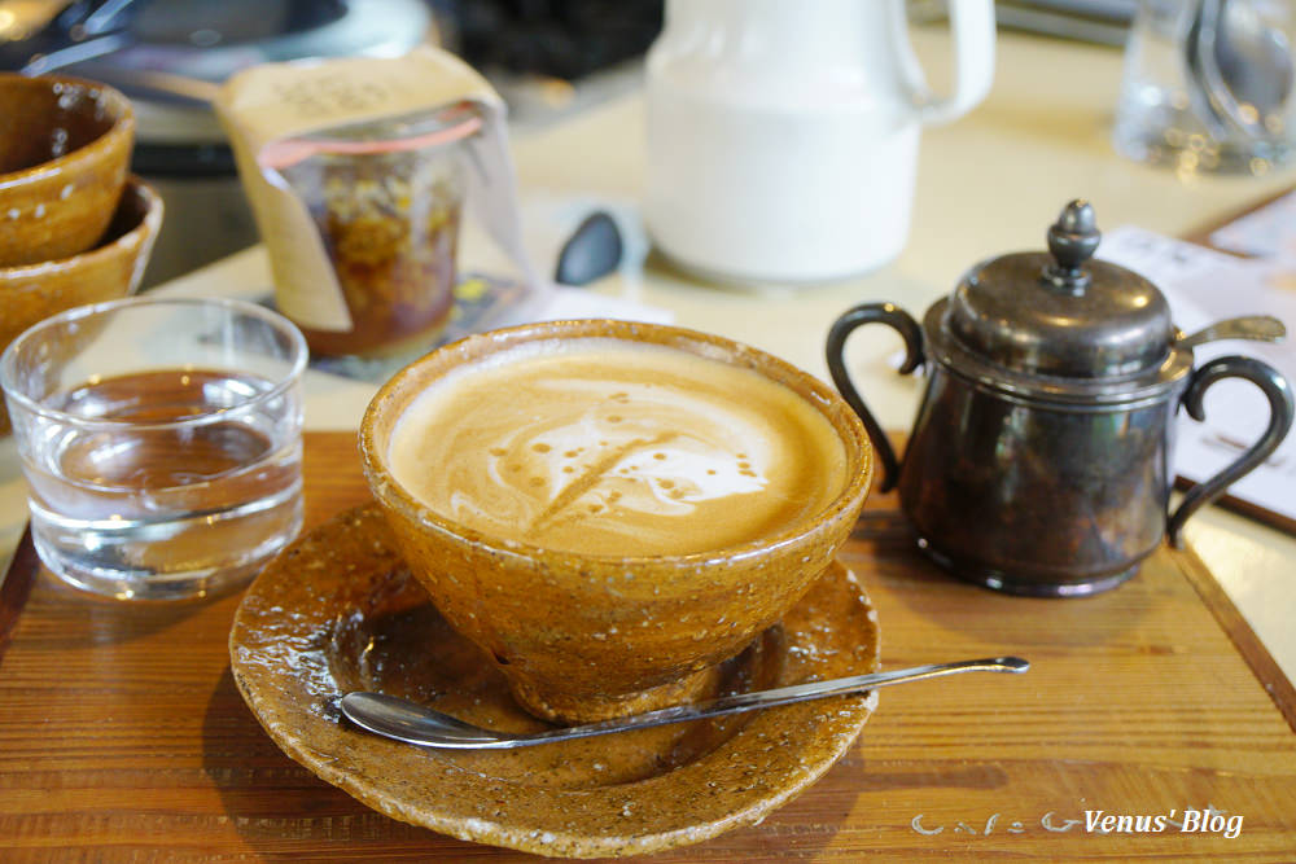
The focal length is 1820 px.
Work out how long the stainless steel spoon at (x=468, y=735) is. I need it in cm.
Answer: 14.9
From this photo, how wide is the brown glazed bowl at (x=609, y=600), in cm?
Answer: 8.9
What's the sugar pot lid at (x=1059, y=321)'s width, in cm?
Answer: 6.2
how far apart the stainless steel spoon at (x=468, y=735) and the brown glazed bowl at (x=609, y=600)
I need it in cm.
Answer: 5.4
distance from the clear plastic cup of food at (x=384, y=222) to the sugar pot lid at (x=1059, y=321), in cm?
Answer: 22.7
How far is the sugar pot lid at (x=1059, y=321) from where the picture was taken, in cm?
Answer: 45.6
